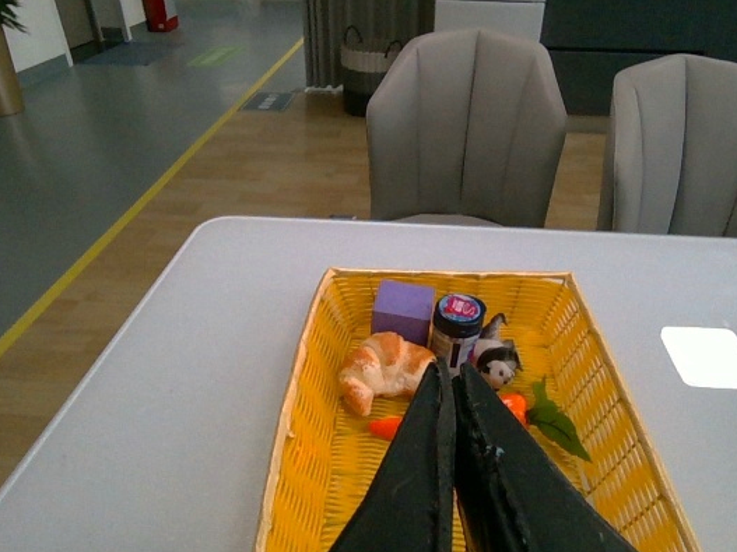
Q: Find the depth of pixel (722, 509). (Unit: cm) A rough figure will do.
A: 45 centimeters
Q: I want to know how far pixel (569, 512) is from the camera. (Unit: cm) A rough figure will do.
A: 6 centimeters
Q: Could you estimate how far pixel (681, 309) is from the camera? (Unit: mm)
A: 679 millimeters
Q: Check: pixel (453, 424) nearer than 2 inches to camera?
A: no
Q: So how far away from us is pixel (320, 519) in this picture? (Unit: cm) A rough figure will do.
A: 43 centimeters
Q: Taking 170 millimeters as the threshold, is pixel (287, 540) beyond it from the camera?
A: yes
